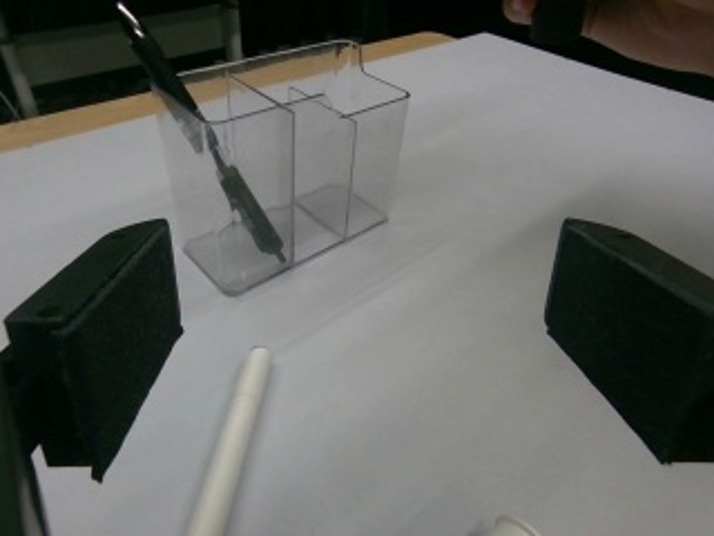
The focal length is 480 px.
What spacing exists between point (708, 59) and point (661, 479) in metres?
0.19

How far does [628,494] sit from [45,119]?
529mm

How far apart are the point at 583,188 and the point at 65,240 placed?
0.37 m

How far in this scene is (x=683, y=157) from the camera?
0.44m

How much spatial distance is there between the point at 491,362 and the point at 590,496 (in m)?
0.07

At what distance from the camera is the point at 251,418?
198 millimetres

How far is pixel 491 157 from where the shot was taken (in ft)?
1.38

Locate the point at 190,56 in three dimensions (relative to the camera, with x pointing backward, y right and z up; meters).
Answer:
(-2.009, -0.709, 0.899)

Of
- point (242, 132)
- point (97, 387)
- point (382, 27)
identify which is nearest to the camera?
point (97, 387)

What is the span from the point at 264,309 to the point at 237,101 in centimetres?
11.1

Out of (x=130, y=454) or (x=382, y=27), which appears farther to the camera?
(x=382, y=27)

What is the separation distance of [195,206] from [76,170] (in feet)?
0.56

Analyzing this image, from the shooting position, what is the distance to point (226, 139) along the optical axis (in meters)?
0.20

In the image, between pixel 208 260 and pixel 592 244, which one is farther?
pixel 208 260

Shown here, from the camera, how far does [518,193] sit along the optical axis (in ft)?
1.23

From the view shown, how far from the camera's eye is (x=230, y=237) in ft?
0.79

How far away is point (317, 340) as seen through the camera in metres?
0.24

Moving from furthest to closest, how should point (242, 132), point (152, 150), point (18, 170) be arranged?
point (152, 150)
point (18, 170)
point (242, 132)

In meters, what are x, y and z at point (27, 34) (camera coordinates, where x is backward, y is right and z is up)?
(-1.364, -0.978, 0.693)

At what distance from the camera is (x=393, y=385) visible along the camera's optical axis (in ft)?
0.74

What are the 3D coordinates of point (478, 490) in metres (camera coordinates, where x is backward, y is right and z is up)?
(-0.192, 0.047, -0.087)

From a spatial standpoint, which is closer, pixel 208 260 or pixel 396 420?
pixel 396 420

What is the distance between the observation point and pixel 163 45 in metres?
1.66
